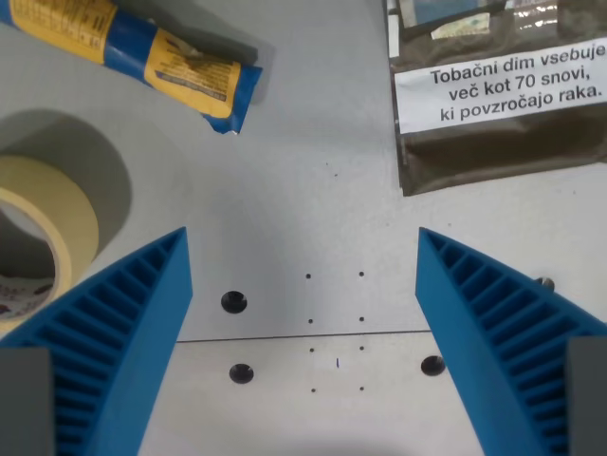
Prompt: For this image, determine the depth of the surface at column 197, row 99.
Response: ~31 cm.

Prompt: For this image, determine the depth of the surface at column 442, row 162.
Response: ~35 cm.

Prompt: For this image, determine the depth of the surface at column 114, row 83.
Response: ~33 cm.

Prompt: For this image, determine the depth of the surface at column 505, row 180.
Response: ~36 cm.

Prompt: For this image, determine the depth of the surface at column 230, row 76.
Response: ~31 cm.

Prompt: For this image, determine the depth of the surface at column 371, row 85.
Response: ~33 cm.

